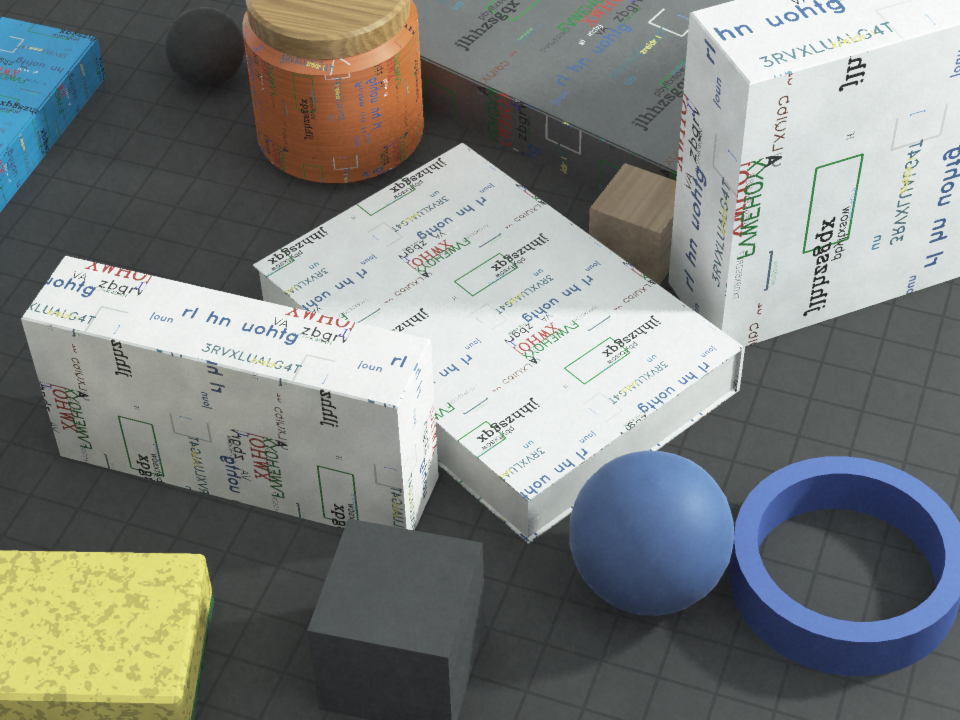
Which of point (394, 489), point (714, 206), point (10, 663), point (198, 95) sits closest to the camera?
point (10, 663)

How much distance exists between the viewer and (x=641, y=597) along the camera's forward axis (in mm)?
716

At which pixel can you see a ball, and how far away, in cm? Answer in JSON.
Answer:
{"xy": [651, 533], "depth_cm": 70.6}

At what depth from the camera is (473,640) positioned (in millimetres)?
727

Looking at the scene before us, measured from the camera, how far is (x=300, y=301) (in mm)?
839

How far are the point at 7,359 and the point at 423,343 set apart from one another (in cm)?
23.4

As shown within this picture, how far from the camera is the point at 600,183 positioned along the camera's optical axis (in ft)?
3.05

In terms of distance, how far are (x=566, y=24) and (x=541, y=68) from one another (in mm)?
40

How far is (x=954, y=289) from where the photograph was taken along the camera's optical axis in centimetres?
87.8

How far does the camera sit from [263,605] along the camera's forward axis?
29.87 inches

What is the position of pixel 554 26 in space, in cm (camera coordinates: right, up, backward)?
(4.0, 17.8, -97.2)

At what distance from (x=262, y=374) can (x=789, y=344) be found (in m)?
0.27

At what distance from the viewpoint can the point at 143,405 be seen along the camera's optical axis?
0.77 metres

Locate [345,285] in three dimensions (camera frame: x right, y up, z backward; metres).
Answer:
(-0.062, 0.035, -0.846)

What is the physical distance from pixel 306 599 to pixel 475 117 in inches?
12.20

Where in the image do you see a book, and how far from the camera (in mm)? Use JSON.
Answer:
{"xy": [513, 331], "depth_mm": 823}

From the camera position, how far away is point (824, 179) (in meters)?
0.79

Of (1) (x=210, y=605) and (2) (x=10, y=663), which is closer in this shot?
(2) (x=10, y=663)

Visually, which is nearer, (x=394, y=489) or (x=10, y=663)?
(x=10, y=663)
